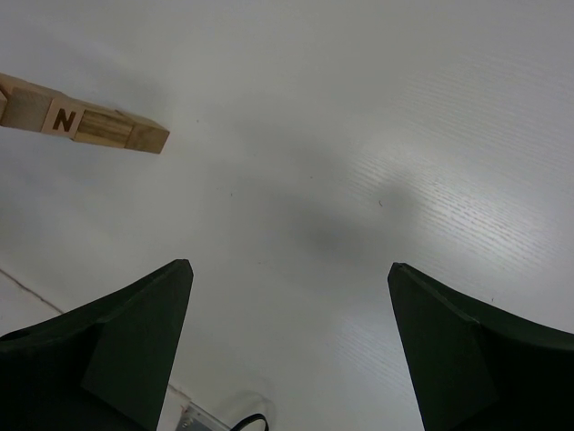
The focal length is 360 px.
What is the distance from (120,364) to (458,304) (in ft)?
0.294

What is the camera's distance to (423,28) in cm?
32.9

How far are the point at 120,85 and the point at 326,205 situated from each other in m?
0.286

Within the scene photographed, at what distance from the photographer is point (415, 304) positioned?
118 mm

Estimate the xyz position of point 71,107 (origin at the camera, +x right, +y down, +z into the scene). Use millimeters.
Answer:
(-174, -87, 291)

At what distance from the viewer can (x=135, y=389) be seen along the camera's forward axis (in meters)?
0.099

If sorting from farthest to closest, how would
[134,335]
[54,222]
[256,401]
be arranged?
[54,222] → [256,401] → [134,335]

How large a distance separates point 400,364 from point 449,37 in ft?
1.039

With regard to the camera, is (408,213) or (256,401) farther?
(256,401)

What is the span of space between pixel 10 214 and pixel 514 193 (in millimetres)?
612

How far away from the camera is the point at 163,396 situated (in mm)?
120

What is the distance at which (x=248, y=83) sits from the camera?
383 millimetres

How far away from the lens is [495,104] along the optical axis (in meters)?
0.316

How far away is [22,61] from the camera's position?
46.8cm

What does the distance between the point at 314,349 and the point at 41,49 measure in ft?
1.636

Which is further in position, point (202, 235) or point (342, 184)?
point (202, 235)

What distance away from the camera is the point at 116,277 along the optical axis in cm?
45.1

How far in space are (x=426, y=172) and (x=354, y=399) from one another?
0.808 ft

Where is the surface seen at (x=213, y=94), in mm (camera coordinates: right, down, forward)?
(-81, -133, 395)

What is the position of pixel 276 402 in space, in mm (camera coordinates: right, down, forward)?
(-12, 211, 399)

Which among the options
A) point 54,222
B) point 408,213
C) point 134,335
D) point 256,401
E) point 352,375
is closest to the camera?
point 134,335

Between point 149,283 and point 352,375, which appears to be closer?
point 149,283

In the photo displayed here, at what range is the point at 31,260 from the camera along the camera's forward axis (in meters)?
0.490
